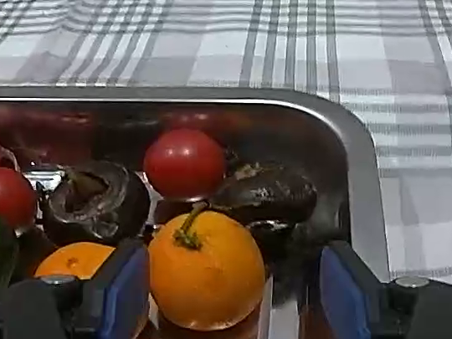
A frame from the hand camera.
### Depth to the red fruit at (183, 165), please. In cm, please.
25.7 cm

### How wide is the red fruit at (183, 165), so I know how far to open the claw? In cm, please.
3.5 cm

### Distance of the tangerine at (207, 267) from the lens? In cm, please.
20.3 cm

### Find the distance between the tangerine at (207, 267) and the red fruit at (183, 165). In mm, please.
63 mm

